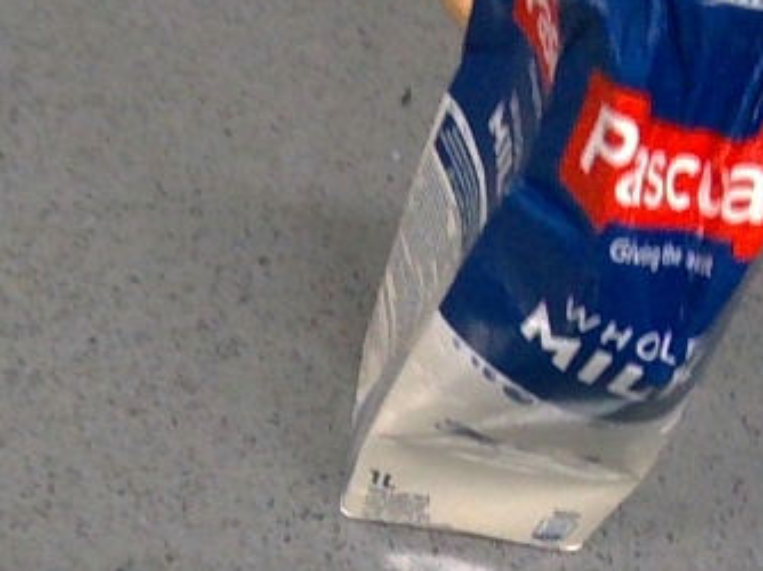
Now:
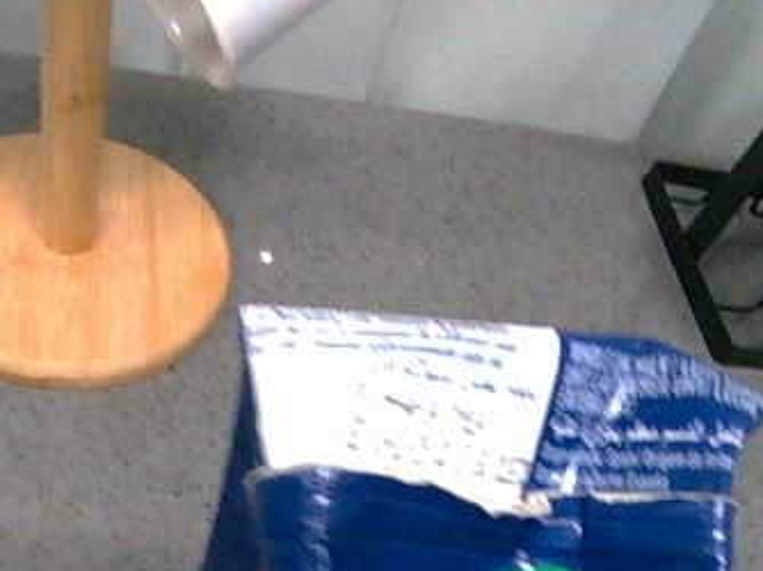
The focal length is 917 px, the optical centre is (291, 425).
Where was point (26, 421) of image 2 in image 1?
hidden
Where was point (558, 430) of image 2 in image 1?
out of view
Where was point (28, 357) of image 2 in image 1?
hidden
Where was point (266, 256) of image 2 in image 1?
out of view
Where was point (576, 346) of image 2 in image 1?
out of view
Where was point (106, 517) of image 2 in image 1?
hidden
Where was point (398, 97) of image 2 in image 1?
out of view
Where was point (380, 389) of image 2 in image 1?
out of view
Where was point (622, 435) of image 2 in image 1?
out of view
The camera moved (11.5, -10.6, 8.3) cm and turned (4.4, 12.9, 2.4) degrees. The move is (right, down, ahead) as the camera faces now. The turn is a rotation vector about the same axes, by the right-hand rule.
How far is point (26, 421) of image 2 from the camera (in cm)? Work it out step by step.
Match in image 1: hidden, so can't triangulate
Depth ≈ 32.0 cm
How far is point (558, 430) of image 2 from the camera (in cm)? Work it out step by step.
Match in image 1: out of view, so can't triangulate
Depth ≈ 10.2 cm
